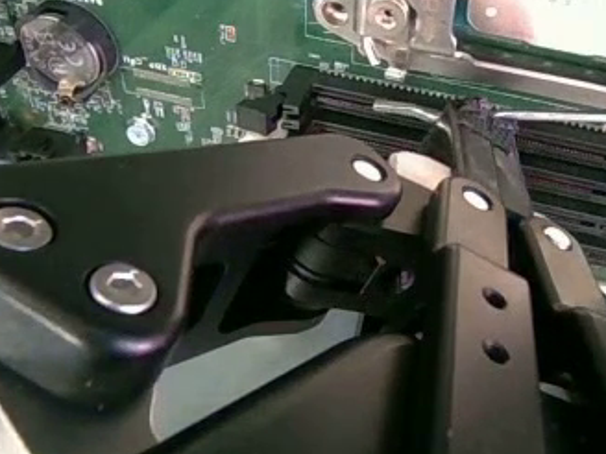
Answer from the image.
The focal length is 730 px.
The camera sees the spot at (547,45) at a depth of 133 millimetres.
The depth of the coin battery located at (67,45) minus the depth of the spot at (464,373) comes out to 102 millimetres.
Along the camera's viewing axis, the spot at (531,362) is 83 millimetres out.
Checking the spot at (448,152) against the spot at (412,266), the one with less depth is the spot at (412,266).
